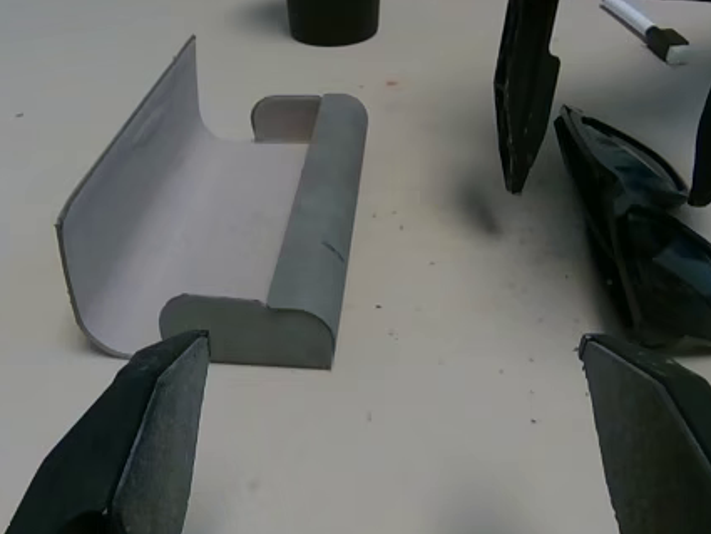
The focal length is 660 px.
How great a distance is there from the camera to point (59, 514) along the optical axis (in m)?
0.073

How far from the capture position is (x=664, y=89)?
0.363 meters

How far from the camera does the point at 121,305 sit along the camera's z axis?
22.9cm

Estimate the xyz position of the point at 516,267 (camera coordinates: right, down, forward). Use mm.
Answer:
(59, 0, 246)

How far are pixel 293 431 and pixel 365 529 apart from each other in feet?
0.123

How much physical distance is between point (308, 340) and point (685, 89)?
0.913 ft

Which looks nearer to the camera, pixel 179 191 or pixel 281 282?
pixel 281 282

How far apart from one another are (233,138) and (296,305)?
6.38 inches

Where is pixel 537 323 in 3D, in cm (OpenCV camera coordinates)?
(6.1, 1.9, 22.2)

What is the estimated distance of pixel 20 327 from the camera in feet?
0.743

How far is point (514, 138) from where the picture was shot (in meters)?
0.236

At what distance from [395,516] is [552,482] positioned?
0.043 m

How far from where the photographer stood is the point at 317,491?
173mm

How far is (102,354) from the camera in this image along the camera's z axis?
0.216 meters

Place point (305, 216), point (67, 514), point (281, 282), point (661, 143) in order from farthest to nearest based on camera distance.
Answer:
point (661, 143) → point (305, 216) → point (281, 282) → point (67, 514)

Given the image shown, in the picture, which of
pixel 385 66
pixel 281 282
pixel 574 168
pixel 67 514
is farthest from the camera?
pixel 385 66

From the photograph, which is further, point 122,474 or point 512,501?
point 512,501

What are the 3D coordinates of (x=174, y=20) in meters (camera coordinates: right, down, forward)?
(-0.131, -0.178, 0.478)

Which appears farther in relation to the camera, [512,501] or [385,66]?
[385,66]

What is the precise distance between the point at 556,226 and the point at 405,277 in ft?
0.224

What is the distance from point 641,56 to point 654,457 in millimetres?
368

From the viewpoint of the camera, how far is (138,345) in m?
0.217

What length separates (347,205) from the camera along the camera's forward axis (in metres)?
0.242
